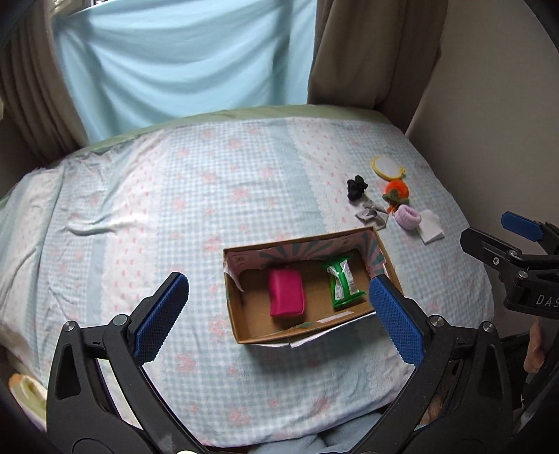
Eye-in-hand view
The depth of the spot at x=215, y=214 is 52.9 centimeters.
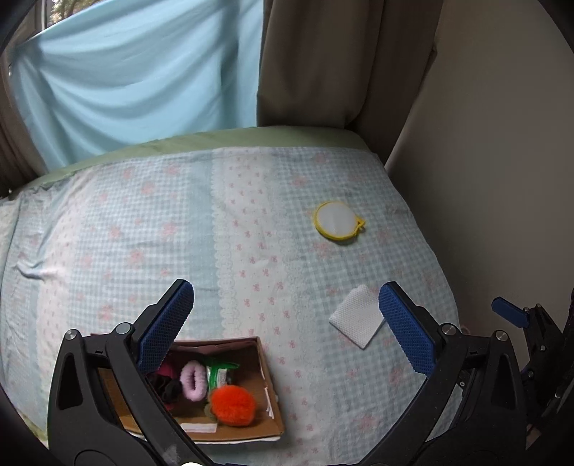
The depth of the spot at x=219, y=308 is 39.4 centimeters.
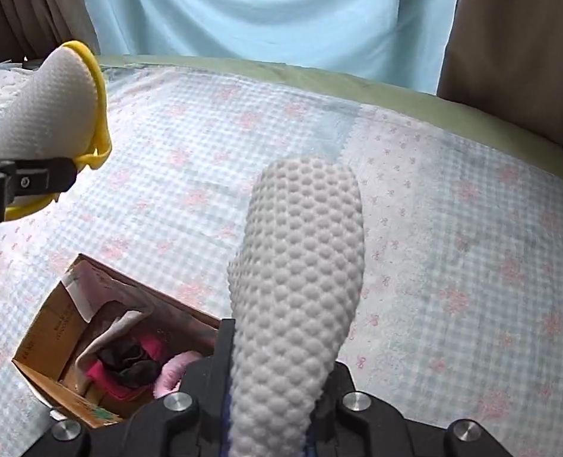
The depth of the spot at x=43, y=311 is 37.4 centimeters.
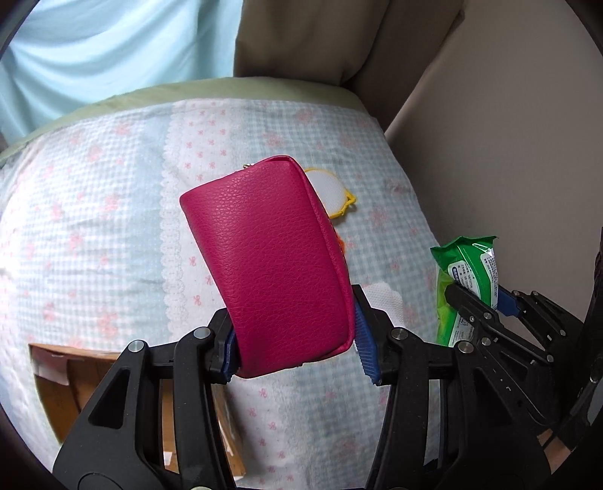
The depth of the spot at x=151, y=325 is 27.8 centimeters.
